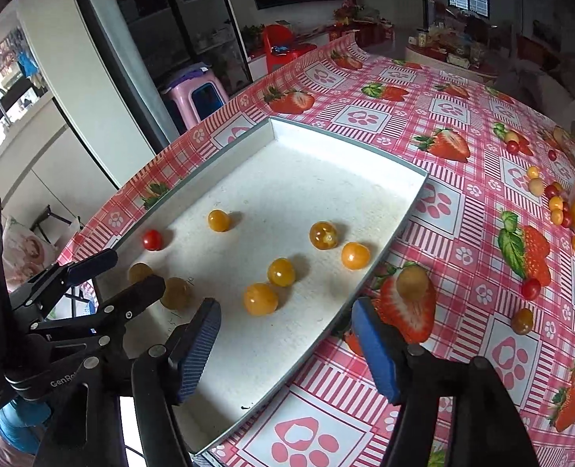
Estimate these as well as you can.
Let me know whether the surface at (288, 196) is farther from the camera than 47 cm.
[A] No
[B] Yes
[A]
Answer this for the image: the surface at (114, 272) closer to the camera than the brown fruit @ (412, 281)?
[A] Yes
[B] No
[B]
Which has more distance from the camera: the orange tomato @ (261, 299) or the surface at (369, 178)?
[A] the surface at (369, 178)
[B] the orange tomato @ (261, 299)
[A]
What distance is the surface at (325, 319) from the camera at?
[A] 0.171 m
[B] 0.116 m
[A]
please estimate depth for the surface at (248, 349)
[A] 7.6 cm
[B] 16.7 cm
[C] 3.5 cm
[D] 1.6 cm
[B]
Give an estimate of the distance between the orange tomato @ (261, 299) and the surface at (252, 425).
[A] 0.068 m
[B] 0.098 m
[B]
